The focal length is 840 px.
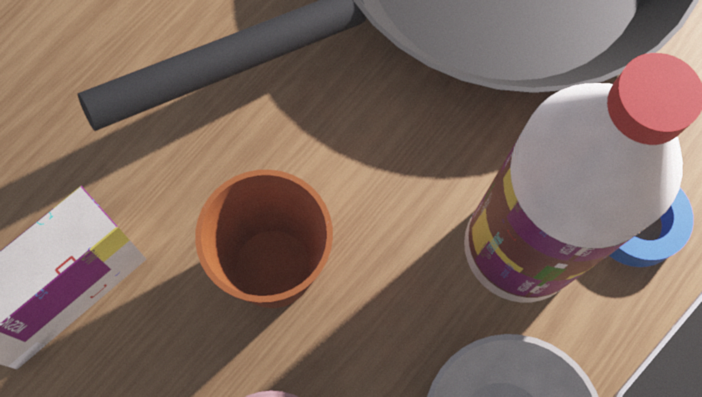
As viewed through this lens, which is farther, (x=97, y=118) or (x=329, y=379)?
(x=329, y=379)

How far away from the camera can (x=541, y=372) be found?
0.46m

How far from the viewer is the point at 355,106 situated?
0.53 metres

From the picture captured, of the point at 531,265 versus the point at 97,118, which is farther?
the point at 97,118

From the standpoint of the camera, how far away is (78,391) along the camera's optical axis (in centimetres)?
46.8

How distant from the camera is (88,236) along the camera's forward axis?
1.381 ft

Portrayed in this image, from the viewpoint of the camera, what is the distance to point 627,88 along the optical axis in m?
0.29

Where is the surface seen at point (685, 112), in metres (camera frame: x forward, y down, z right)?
(0.290, -0.030, 0.115)

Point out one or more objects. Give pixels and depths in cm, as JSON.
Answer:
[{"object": "cup", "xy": [264, 236], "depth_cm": 49.3}, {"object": "bottle", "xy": [584, 179], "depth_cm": 32.9}]

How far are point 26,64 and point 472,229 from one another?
295mm

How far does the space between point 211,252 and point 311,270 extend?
0.200ft

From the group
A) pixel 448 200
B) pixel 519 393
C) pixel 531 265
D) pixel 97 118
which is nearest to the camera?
pixel 531 265

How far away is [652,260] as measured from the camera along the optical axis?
48.2 centimetres

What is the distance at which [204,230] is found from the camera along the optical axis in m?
0.42

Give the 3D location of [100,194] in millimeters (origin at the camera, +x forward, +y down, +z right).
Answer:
(502, -2, -150)

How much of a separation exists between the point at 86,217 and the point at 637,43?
13.31 inches

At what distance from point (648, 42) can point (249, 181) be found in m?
0.26

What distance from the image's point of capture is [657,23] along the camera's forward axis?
1.692 ft
